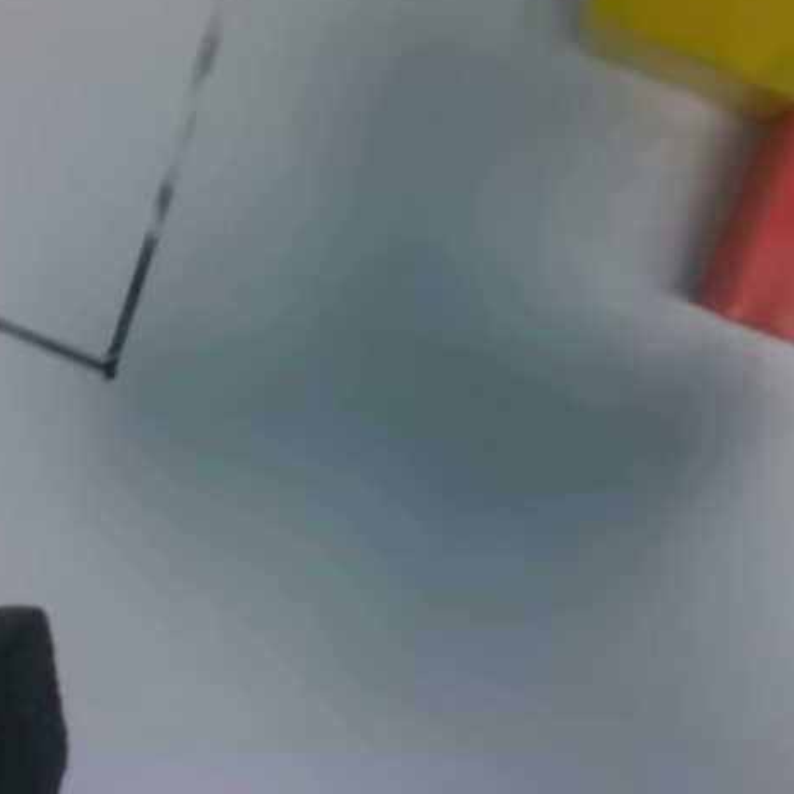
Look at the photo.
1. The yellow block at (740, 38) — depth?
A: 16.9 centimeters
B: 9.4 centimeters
A
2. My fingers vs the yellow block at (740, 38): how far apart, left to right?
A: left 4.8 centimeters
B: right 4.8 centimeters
B
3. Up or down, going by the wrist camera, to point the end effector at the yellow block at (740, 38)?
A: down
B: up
B
